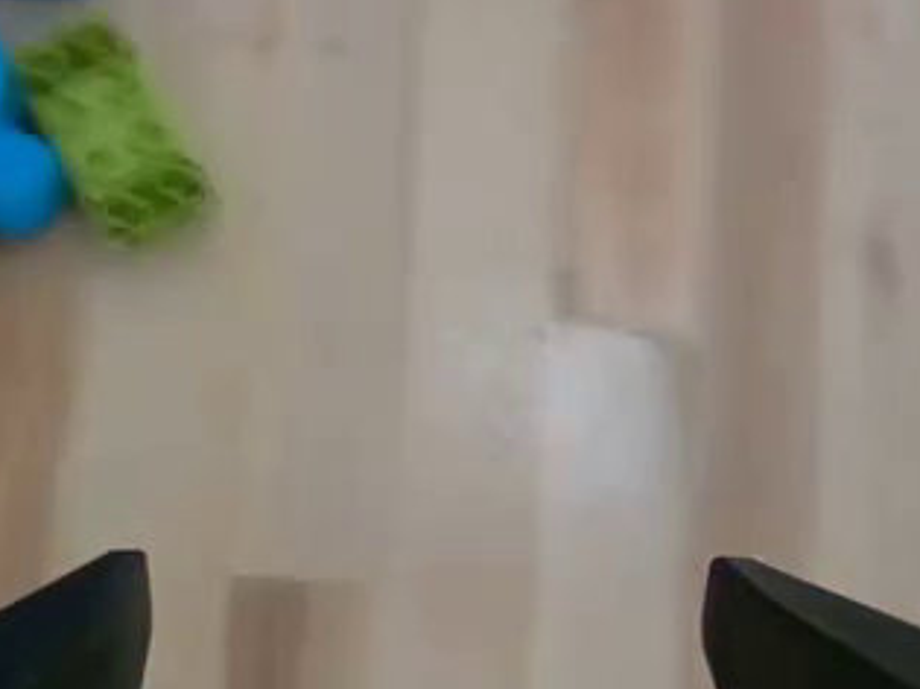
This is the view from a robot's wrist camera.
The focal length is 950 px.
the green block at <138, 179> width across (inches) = 1.2
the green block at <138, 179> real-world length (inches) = 2.5
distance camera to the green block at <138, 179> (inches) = 10.2
